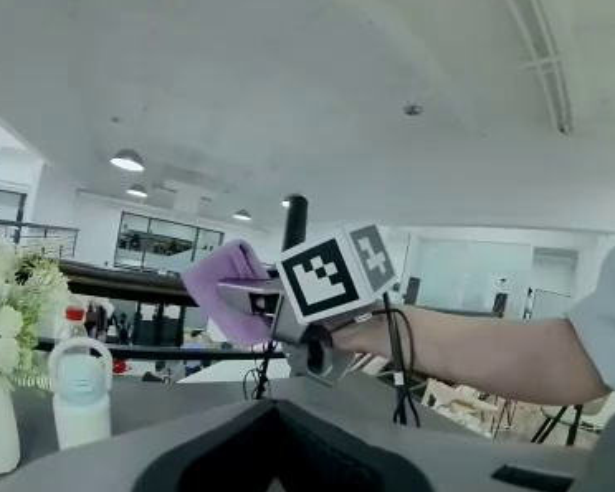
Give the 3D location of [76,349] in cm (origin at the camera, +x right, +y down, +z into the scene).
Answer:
(-30.6, 13.5, 23.3)

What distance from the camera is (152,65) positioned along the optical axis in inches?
99.50

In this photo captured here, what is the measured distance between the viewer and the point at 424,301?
542.2cm

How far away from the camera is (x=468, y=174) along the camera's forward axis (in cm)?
345.2

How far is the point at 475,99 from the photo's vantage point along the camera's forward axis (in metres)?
2.791

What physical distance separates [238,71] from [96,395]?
3.707m

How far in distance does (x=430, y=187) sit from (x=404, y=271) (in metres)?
2.329

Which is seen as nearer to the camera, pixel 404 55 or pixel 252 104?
pixel 404 55

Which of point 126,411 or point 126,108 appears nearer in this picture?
point 126,411

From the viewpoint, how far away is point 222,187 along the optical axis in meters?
6.655

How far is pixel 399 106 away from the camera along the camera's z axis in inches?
129.89

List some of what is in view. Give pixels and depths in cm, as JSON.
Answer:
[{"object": "cloth", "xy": [210, 281], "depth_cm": 30.2}]

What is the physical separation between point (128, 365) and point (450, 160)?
7.296m

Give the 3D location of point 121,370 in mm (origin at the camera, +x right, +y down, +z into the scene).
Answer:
(-3831, 2570, 3928)

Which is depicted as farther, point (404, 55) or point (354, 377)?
point (404, 55)

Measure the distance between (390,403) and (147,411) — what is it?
2.369 ft

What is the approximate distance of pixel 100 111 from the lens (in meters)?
3.106

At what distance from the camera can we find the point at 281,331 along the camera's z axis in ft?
0.759
